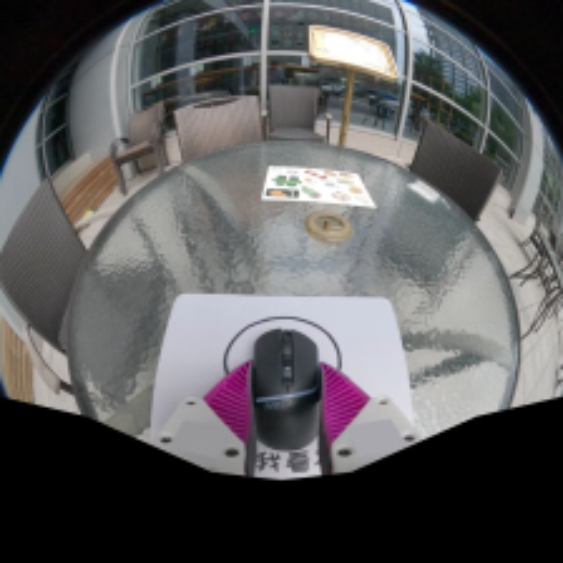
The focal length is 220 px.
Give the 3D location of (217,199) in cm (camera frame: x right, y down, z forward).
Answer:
(-12.2, -15.3, 38.5)

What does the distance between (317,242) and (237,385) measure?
241 mm

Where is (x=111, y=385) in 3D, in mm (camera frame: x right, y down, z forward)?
(-202, 125, 175)

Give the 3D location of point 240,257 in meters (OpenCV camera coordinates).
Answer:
(-0.057, -0.031, 0.294)

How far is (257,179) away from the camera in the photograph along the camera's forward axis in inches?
16.97

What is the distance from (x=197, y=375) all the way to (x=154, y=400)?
0.06 metres

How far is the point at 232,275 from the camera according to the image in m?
0.28

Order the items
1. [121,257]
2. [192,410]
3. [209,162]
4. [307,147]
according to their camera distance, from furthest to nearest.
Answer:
[307,147] → [209,162] → [121,257] → [192,410]

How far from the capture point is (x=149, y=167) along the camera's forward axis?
2335 millimetres

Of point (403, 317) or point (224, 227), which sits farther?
point (224, 227)

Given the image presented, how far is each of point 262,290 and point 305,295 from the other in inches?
2.00

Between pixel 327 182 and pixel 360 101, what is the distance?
2.79m

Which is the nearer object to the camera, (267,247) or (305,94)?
(267,247)

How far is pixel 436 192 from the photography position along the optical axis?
1.541 feet

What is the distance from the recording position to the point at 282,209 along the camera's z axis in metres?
0.36

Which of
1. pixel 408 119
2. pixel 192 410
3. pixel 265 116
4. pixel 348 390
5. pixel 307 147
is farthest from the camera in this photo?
pixel 408 119

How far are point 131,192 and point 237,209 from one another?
2.54 meters

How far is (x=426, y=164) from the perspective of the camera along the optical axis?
2.873ft

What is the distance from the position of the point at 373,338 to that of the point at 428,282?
0.14 meters

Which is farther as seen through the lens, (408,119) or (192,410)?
(408,119)

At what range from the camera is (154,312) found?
0.782ft

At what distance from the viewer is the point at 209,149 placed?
1.04 meters

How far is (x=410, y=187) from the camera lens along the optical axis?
0.46 m
